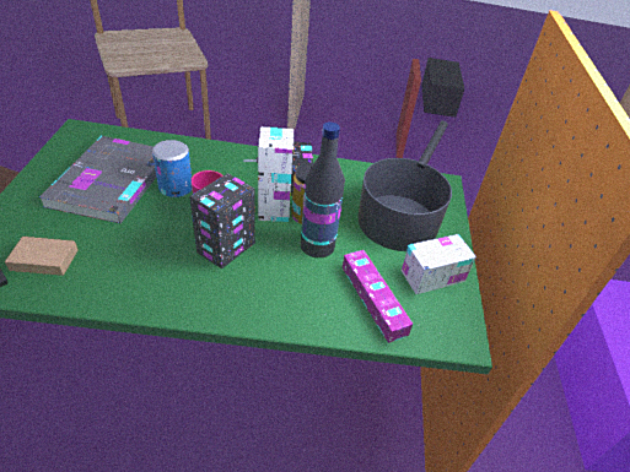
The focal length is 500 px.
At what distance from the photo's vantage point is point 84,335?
6.002ft

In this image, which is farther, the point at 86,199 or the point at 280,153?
the point at 86,199

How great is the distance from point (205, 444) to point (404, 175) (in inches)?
40.86

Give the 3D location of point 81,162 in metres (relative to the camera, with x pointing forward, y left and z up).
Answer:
(1.191, 0.525, 0.167)

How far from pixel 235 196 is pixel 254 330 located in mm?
252

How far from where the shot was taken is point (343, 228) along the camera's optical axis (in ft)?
3.74

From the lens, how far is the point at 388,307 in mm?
936

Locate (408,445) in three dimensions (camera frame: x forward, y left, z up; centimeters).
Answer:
(160.2, -30.6, -68.7)

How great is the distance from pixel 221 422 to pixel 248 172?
2.793 ft

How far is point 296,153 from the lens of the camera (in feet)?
3.96

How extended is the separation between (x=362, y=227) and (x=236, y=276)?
0.31 m

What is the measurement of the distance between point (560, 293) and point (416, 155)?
209.4cm

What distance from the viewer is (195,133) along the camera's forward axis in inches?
109.37

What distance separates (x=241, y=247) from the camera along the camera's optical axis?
104.6 cm

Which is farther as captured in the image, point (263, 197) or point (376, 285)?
point (263, 197)

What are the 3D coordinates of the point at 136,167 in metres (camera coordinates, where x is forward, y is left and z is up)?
(1.194, 0.406, 0.158)

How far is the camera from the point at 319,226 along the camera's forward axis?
1003 millimetres

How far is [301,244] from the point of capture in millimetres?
1076

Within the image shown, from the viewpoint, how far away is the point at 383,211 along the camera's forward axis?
1042 millimetres

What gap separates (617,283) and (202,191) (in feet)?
5.08

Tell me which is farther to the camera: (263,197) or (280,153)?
(263,197)
